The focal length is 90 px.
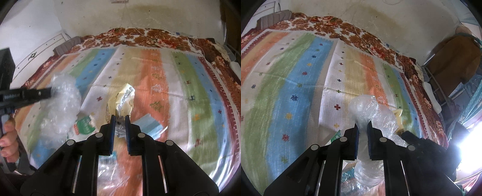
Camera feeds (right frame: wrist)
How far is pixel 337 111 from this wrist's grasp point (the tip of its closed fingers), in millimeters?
164

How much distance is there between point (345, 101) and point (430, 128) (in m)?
0.652

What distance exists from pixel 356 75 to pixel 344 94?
138mm

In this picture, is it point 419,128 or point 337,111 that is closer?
point 337,111

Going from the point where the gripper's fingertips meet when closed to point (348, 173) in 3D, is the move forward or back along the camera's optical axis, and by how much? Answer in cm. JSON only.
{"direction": "forward", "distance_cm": 4.5}

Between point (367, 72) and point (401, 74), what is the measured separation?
0.443 meters

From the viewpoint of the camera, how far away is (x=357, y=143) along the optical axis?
0.076 metres

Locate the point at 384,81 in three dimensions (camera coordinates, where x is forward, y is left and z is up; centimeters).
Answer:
(53.1, -12.6, 10.9)

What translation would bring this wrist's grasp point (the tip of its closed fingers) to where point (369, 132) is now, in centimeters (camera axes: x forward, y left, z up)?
(-3.9, -0.7, 0.1)

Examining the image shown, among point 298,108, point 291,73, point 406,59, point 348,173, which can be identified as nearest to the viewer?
point 348,173

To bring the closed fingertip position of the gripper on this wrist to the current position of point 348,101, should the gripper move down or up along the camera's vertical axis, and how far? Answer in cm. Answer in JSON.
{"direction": "up", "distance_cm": 3.1}

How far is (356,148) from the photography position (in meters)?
0.070

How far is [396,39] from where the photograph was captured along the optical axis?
0.829 meters

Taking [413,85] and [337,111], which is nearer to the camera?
[337,111]

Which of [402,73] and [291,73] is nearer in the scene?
[291,73]

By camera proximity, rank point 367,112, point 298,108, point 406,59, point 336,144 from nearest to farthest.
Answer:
point 336,144 → point 367,112 → point 298,108 → point 406,59

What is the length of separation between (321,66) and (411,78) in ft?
2.839

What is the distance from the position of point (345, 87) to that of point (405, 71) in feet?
2.489

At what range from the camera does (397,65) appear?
0.823 meters

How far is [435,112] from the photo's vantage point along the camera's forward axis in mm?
724

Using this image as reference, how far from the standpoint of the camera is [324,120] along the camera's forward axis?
0.238 meters

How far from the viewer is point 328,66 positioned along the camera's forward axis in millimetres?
355

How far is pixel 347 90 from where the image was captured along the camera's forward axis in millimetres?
338

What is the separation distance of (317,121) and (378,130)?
0.194 m

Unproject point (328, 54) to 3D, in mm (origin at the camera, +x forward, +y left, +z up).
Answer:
(400, 173, 229)

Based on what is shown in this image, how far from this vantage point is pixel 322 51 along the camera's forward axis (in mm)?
391

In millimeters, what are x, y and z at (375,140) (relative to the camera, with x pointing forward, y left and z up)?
(79, -11, -37)
